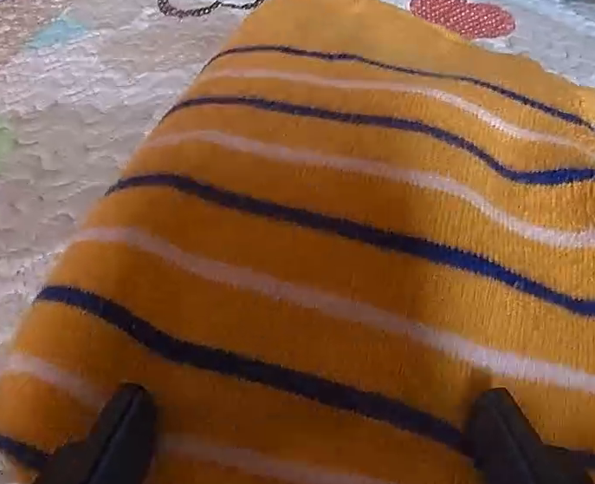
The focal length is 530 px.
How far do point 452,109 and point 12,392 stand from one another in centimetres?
15.2

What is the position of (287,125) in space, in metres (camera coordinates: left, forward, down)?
(0.003, 0.159, -0.035)

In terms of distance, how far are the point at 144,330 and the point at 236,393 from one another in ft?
0.09

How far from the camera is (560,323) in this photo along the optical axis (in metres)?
0.12

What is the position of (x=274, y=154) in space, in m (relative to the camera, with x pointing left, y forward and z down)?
(0.006, 0.151, -0.025)

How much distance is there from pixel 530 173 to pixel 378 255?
0.191ft

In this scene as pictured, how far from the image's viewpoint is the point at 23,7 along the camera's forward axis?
1.350 feet

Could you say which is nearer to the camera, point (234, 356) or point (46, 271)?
point (234, 356)

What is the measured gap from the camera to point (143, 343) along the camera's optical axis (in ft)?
0.39

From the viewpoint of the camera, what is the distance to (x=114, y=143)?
0.853 ft

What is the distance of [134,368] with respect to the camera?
116 mm

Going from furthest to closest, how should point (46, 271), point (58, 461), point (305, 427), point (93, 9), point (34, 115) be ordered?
point (93, 9) > point (34, 115) > point (46, 271) > point (305, 427) > point (58, 461)

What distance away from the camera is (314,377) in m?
0.12

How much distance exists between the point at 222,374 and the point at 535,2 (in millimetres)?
504

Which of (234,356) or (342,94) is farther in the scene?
(342,94)

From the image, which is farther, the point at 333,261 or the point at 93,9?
the point at 93,9

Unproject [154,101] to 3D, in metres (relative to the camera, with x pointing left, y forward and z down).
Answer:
(0.082, 0.291, -0.081)

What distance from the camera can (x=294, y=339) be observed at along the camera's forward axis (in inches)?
4.75

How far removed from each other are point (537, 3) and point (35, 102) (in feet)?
1.50

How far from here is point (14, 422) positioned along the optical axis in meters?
0.11

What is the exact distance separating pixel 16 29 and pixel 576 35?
475 millimetres

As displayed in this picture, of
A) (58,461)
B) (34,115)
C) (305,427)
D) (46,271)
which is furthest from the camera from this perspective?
(34,115)

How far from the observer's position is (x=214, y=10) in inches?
15.71
